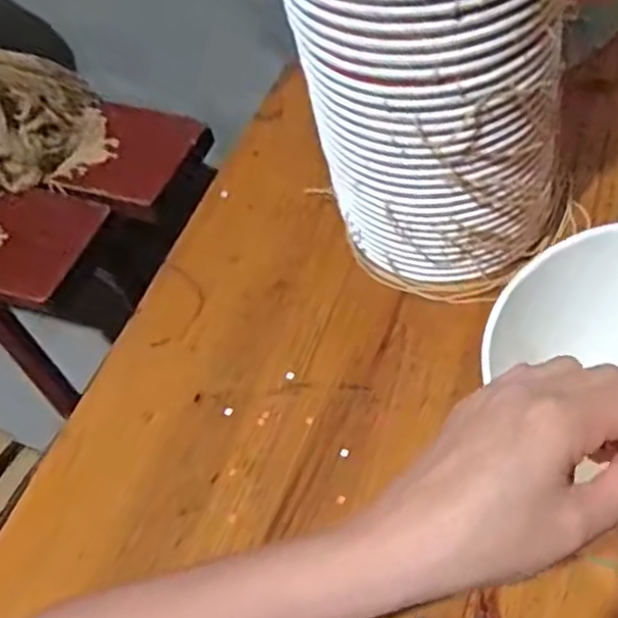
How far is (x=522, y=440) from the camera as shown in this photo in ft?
0.733

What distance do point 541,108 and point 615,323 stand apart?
0.167 metres

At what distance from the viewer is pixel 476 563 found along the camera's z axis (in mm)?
215

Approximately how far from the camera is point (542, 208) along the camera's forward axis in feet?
1.645

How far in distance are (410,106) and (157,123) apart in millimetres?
688

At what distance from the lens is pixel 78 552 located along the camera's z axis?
463mm

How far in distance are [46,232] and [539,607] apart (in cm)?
80.2

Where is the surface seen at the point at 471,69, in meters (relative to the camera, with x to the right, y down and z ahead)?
(0.092, -0.127, 0.369)

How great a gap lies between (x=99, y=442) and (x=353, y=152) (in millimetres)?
264

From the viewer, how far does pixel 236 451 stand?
466mm

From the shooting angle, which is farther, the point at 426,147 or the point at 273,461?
the point at 273,461

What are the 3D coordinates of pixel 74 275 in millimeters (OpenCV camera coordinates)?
(-269, -30, 919)

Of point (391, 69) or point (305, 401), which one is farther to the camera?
point (305, 401)

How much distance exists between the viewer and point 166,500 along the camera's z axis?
45.9cm

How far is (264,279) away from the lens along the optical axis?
0.552m

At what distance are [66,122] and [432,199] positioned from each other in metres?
0.700

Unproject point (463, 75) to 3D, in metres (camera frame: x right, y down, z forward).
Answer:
(0.088, -0.124, 0.370)

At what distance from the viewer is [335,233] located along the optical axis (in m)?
0.568

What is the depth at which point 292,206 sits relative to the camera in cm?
59.3

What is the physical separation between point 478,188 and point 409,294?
0.103 m
